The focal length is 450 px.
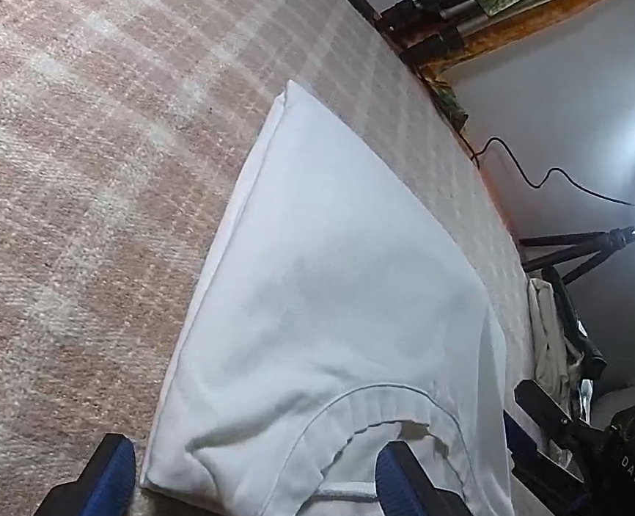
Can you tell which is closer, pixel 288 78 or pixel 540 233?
pixel 288 78

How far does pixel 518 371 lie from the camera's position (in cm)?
43.6

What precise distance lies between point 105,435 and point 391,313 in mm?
124

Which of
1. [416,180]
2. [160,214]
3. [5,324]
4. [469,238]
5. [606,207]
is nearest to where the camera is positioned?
[5,324]

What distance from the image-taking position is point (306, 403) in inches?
5.35

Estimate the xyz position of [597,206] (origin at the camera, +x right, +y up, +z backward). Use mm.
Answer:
(440, 94, -602)

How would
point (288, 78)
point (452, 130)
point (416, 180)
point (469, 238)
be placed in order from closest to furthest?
point (288, 78) < point (416, 180) < point (469, 238) < point (452, 130)

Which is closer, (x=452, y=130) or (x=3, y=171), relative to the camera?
(x=3, y=171)

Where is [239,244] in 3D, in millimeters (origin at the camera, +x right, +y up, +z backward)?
(-26, 5, -147)

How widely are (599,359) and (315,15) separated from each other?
462 millimetres

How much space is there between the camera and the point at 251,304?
138 mm

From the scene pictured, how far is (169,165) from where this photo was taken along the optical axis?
0.496 ft

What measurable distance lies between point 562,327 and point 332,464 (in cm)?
50.3

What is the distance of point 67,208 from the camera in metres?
0.115

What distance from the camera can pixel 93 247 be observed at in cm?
11.8

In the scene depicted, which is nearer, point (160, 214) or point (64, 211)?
point (64, 211)

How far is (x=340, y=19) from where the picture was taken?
355 millimetres

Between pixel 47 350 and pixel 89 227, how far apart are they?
0.128ft

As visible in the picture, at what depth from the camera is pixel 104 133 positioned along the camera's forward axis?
133mm

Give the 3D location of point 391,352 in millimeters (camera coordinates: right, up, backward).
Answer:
(31, -38, -180)

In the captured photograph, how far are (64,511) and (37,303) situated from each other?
0.056 metres

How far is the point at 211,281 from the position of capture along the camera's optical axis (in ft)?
0.454

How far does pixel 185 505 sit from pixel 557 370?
0.515 meters
